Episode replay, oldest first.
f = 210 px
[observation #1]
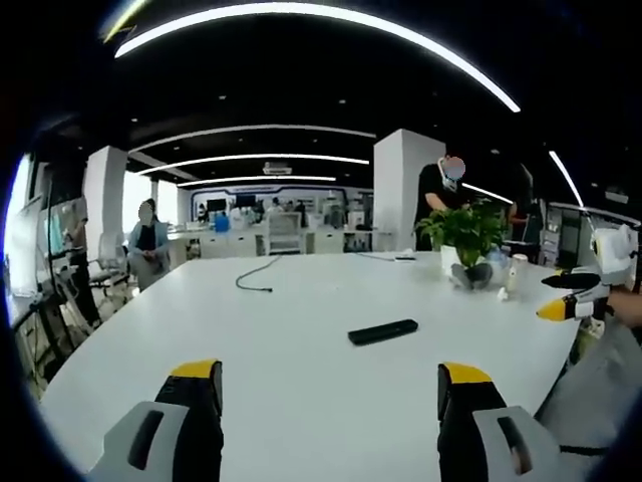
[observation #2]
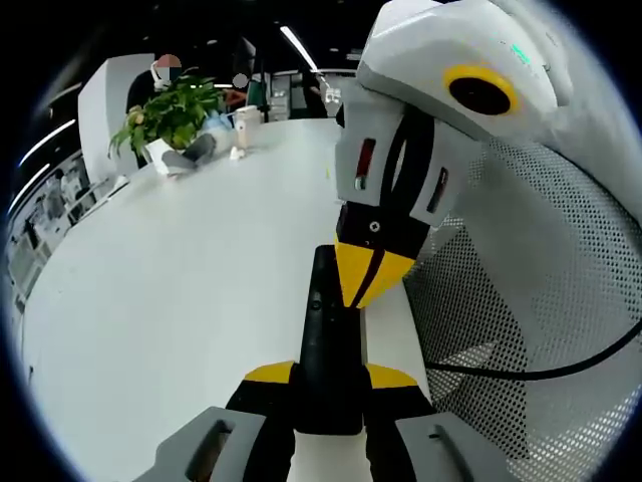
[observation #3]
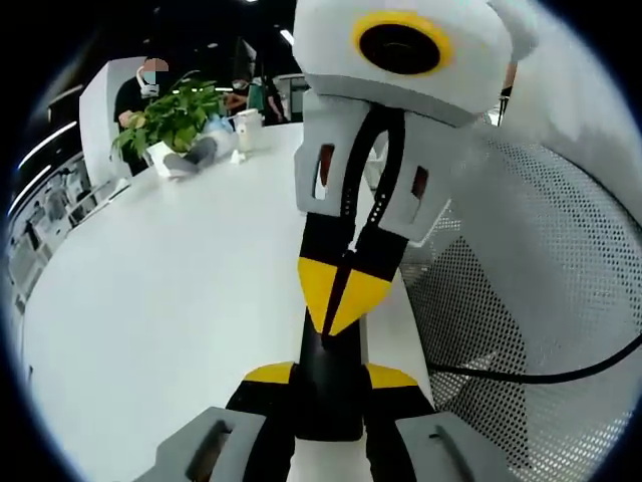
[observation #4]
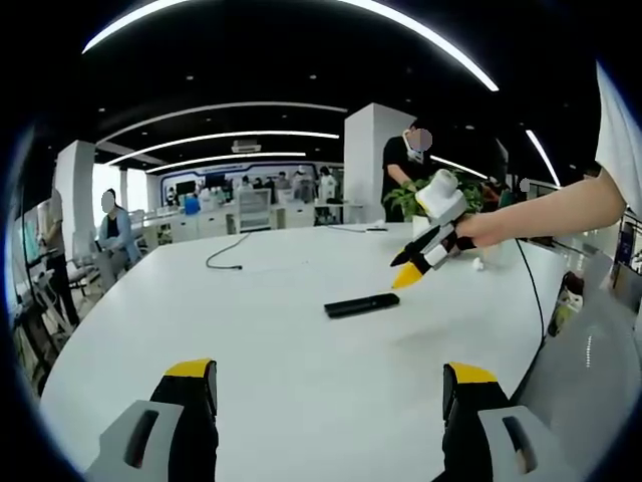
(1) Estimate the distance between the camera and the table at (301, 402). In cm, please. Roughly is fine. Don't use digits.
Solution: Twenty centimetres
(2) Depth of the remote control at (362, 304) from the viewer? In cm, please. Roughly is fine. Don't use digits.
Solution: Thirty-eight centimetres
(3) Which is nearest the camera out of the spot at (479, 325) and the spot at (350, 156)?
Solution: The spot at (479, 325)
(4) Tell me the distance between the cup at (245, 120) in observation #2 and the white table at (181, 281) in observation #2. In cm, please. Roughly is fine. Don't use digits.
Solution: Fifty centimetres
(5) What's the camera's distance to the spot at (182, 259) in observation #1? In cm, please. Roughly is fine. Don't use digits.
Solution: Two hundred thirty-four centimetres
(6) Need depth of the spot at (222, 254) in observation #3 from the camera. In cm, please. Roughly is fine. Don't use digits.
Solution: Twenty centimetres
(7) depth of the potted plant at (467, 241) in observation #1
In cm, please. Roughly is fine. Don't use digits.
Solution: Sixty-five centimetres
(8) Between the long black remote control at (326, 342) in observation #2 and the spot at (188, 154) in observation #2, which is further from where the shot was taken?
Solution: The spot at (188, 154) in observation #2
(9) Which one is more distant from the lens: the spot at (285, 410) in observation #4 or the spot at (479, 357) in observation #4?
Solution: The spot at (479, 357) in observation #4
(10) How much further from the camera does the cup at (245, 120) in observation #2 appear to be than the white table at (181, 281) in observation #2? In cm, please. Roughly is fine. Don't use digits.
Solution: Twenty-eight centimetres
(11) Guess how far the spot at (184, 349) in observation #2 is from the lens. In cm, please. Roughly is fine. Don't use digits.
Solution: Twelve centimetres
